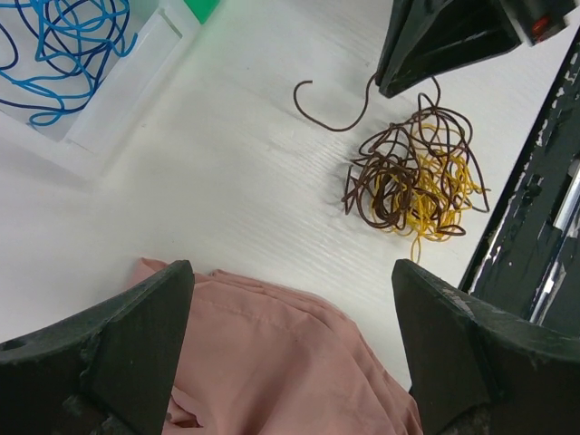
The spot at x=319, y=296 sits 28.9 cm from the camera.
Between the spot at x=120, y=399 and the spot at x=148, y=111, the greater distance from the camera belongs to the spot at x=148, y=111.
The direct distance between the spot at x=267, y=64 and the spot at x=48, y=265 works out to 20.3 cm.
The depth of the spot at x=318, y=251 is 29.1 cm.
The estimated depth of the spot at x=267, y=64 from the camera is 28.5 cm.
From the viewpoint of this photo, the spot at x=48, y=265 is 25.7 cm away.
